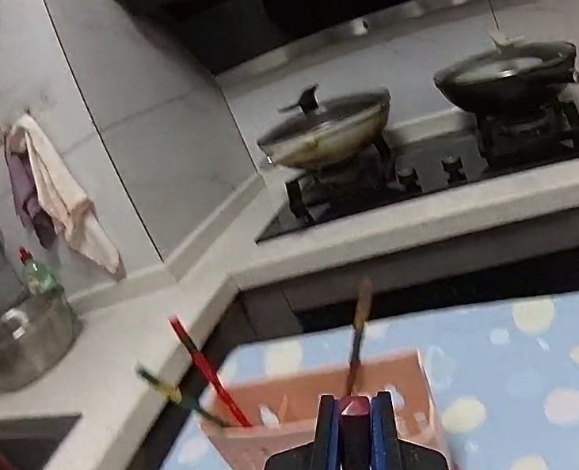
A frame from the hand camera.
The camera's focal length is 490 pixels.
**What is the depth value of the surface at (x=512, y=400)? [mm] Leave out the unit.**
437

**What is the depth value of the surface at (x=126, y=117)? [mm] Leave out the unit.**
994

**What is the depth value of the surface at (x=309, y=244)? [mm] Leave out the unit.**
898

